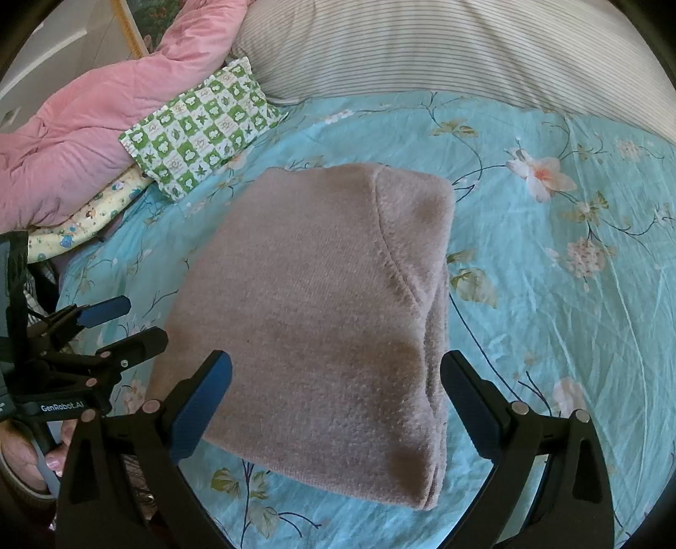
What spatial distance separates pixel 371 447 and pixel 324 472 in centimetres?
3.0

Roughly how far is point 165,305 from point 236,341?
7.64 inches

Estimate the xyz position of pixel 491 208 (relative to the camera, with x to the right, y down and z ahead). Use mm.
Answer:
(160, -75, 227)

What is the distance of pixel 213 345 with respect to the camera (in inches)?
6.34

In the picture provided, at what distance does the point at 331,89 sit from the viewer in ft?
1.526

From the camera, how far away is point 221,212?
0.380 metres

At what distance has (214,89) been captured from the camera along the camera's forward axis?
1.275ft

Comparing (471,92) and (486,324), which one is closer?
(486,324)

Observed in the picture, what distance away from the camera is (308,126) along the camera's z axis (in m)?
0.433

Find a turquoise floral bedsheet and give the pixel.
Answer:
(570, 295)

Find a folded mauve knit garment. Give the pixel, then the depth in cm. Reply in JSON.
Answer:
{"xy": [320, 320], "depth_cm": 15.2}

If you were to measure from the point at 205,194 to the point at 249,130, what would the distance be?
0.563ft

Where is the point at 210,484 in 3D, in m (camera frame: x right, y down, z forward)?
(-0.100, 0.162, 0.142)

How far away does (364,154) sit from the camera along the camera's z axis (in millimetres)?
334

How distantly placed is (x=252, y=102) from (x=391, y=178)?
44.2 cm

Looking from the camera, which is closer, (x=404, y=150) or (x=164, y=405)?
(x=164, y=405)

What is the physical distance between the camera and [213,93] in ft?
1.283

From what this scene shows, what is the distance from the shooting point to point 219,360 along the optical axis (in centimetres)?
9.5

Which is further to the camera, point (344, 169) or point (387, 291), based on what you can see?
point (344, 169)
